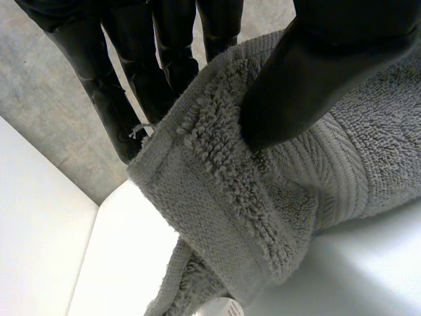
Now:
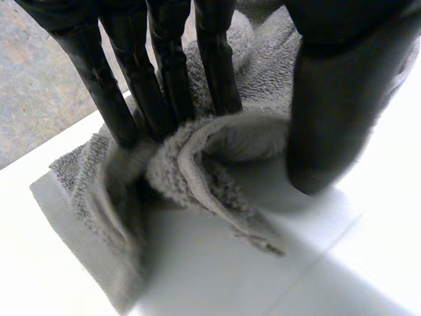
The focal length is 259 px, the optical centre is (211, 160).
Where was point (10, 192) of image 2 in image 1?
[140, 195]
